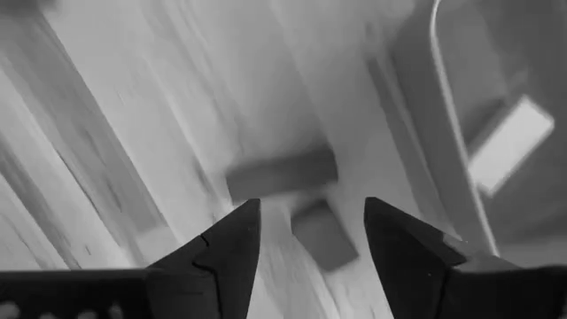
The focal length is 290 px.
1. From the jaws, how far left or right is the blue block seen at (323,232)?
Something like 1.4 cm to the right.
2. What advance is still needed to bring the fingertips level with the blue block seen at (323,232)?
Looks like 7.6 cm.
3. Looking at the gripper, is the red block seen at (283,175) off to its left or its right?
Left!
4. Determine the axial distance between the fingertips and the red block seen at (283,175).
Estimated 8.4 cm.
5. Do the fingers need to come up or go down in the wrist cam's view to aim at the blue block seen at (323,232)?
Down from the camera's view.
